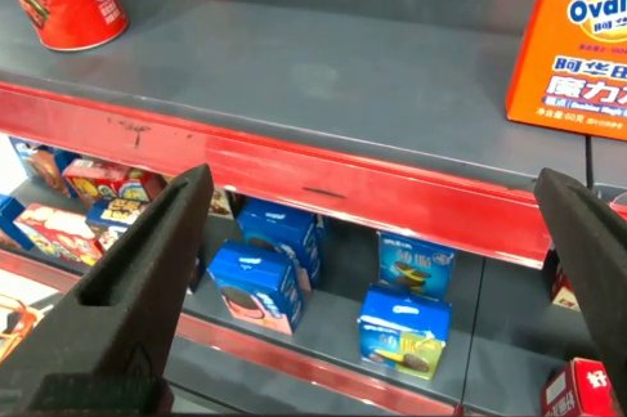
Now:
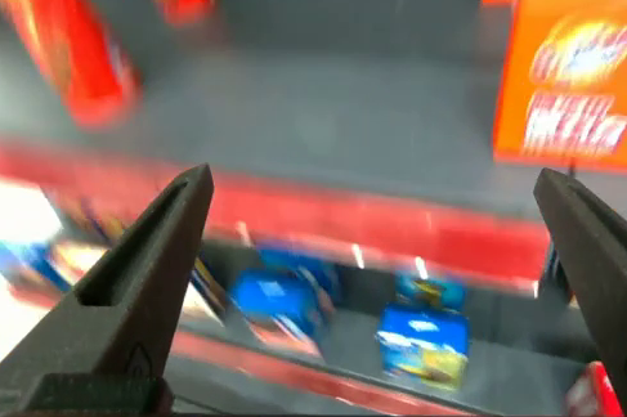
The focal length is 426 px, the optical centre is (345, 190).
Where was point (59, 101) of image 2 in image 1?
[34, 35]
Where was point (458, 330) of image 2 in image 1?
[441, 316]
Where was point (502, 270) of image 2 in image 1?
[500, 246]
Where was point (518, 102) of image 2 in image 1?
[540, 63]
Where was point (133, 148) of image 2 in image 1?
[112, 89]
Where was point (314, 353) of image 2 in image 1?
[289, 333]
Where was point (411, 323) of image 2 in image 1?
[393, 307]
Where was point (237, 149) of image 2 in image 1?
[227, 99]
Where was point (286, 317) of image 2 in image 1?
[264, 295]
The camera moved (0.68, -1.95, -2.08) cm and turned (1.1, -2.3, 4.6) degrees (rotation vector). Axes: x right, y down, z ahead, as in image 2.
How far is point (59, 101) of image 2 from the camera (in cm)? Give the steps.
Match in image 1: (34, 35)
Lens distortion: small
Without the rotation = (34, 35) rotated by (-1.1, 2.3, -4.6) degrees = (51, 72)
Parallax in y = 72 - 101 = -29 px
Pixels from centre = 72 - 190 = -118 px
Depth = (focal length · move down - pixels from centre · move ahead) / parallax = (426 · (-1.95) - (-118) · (-2.08)) / (-29) = (-830.7 - 245.44) / (-29) = -1076.14 / (-29) = 37.1 cm
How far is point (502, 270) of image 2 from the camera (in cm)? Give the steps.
Match in image 1: (500, 246)
Lens distortion: small
Without the rotation = (500, 246) rotated by (-1.1, 2.3, -4.6) degrees = (524, 242)
Parallax in y = 242 - 270 = -28 px
Pixels from centre = 242 - 190 = 52 px
Depth = (focal length · move down - pixels from centre · move ahead) / parallax = (426 · (-1.95) - 52 · (-2.08)) / (-28) = (-830.7 - (-108.16)) / (-28) = -722.54 / (-28) = 25.8 cm
